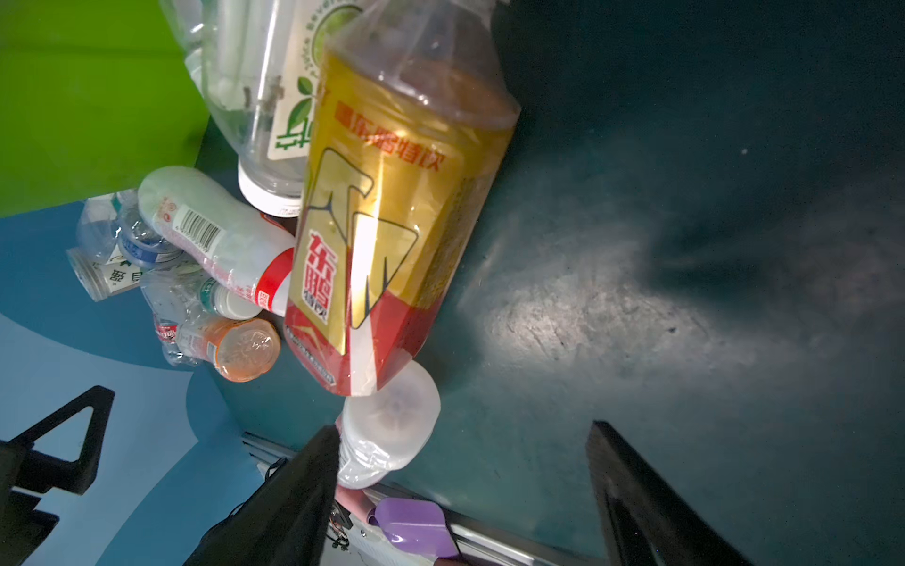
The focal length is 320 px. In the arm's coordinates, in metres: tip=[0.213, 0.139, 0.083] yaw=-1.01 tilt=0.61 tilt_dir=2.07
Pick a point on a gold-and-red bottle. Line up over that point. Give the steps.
Gold-and-red bottle: pixel (387, 235)
Where the gripper would land: (542, 315)
Offset right in the picture ~ -0.036 m
Offset up in the picture ~ 0.048 m
Picture right, in the arm's axes = (cos(yaw), sin(yaw)) = (cos(-1.01), sin(-1.01)) = (0.532, -0.847)
Picture up, in the arm's axes = (-sin(yaw), cos(yaw)) = (0.847, 0.532)
Move = offset right * picture right + offset up * picture up = -0.036 * (0.532, -0.847) + 0.048 * (0.847, 0.532) = (0.022, 0.056) m
Target = tip + move = (0.213, 0.139) + (0.022, 0.056) = (0.235, 0.195) m
Distance to move = sqrt(0.022**2 + 0.056**2) = 0.060 m
Lined up already (within 0.02 m)? 0.060 >= 0.02, so no
